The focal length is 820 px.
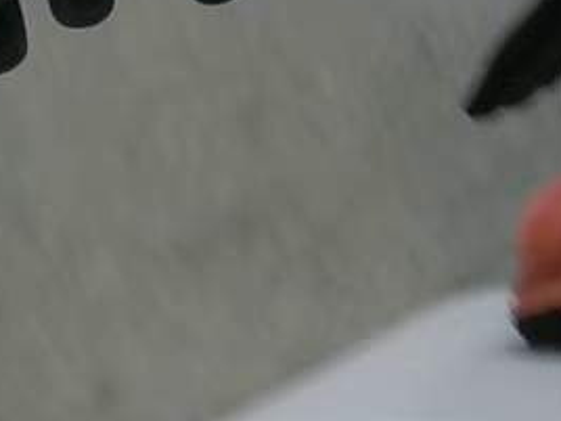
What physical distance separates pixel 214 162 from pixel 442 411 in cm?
31.4

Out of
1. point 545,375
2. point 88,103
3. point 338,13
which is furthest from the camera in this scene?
point 338,13

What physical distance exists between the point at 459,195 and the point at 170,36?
392mm

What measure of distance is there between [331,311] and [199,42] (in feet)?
0.94

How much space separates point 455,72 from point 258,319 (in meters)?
0.40

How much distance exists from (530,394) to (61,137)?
0.41m

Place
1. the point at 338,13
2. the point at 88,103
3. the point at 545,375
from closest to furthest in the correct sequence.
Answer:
1. the point at 545,375
2. the point at 88,103
3. the point at 338,13

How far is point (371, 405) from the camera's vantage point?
0.64m

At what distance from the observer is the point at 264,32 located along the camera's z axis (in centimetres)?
81.6

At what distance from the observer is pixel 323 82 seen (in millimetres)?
855

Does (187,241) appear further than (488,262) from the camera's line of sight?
No

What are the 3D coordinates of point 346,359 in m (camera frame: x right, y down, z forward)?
(0.065, 0.148, 0.807)

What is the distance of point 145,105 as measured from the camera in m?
0.73

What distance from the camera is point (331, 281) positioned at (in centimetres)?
82.9

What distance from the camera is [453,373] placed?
0.66 metres

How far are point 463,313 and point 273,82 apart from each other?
298 mm

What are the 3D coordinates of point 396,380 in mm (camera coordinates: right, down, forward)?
(98, 144, 690)

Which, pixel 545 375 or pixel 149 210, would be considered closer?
pixel 545 375

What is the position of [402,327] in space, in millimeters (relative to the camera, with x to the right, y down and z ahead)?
(127, 123, 857)

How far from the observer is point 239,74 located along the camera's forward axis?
0.79 meters

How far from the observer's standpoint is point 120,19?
72.0 cm

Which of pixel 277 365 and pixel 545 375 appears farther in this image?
pixel 277 365

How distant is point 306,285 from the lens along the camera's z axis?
808 millimetres
